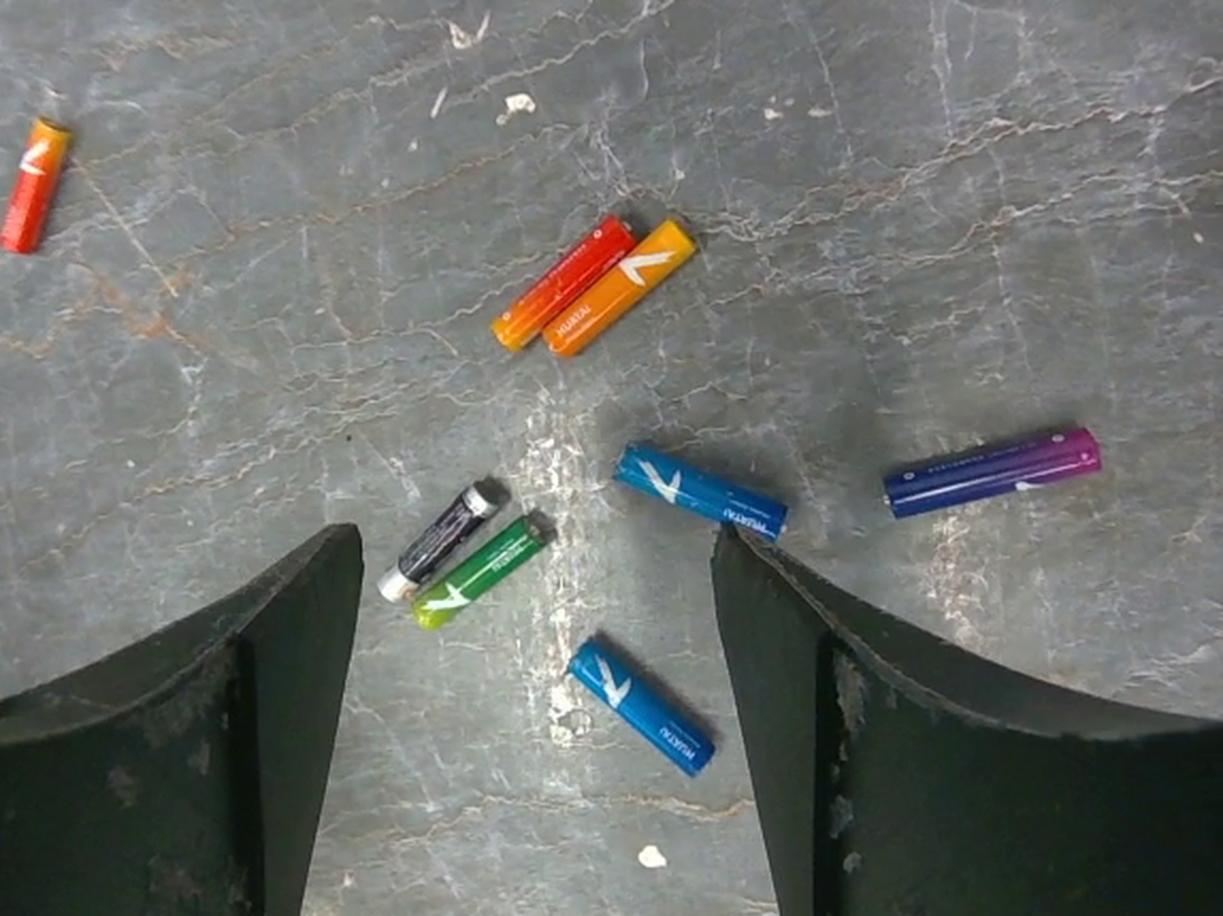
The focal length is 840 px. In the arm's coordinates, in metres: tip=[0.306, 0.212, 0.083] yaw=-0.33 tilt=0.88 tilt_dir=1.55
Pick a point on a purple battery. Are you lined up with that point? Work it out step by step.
Purple battery: pixel (1045, 461)
Going straight down, the gripper lands at: (627, 497)
Offset right in the picture ≈ 0.093 m
Offset up in the picture ≈ 0.012 m
Picture right, in the arm's axes = (cos(yaw), sin(yaw)) = (cos(-0.33), sin(-0.33)) = (0.946, -0.324)
Picture up, in the arm's axes = (-sin(yaw), cos(yaw)) = (0.324, 0.946)
Move = offset right × picture right + offset up × picture up = 0.093 × (0.946, -0.324) + 0.012 × (0.324, 0.946) = (0.092, -0.019) m
Goal = tip + move = (0.306, 0.212) + (0.092, -0.019) = (0.398, 0.193) m
Length of the move = √(0.092² + (-0.019)²) = 0.094 m
Lined up (within 0.02 m)? 0.094 ≥ 0.02, so no
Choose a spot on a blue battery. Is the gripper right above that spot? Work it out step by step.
Blue battery: pixel (595, 665)
Going straight down, the gripper lands at: (627, 497)
Offset right in the picture ≈ -0.007 m
Offset up in the picture ≈ -0.042 m
Picture right, in the arm's axes = (cos(yaw), sin(yaw)) = (cos(-0.33), sin(-0.33)) = (0.946, -0.324)
Picture up, in the arm's axes = (-sin(yaw), cos(yaw)) = (0.324, 0.946)
Move = offset right × picture right + offset up × picture up = -0.007 × (0.946, -0.324) + (-0.042) × (0.324, 0.946) = (-0.020, -0.037) m
Goal = tip + move = (0.306, 0.212) + (-0.020, -0.037) = (0.286, 0.175) m
Length of the move = √((-0.020)² + (-0.037)²) = 0.042 m
Lined up (within 0.02 m)? 0.042 ≥ 0.02, so no
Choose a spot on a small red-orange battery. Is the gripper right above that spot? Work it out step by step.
Small red-orange battery: pixel (41, 165)
Going straight down, the gripper lands at: (627, 497)
Offset right in the picture ≈ -0.184 m
Offset up in the picture ≈ 0.099 m
Picture right, in the arm's axes = (cos(yaw), sin(yaw)) = (cos(-0.33), sin(-0.33)) = (0.946, -0.324)
Picture up, in the arm's axes = (-sin(yaw), cos(yaw)) = (0.324, 0.946)
Move = offset right × picture right + offset up × picture up = -0.184 × (0.946, -0.324) + 0.099 × (0.324, 0.946) = (-0.142, 0.153) m
Goal = tip + move = (0.306, 0.212) + (-0.142, 0.153) = (0.164, 0.365) m
Length of the move = √((-0.142)² + 0.153²) = 0.209 m
Lined up (within 0.02 m)? 0.209 ≥ 0.02, so no
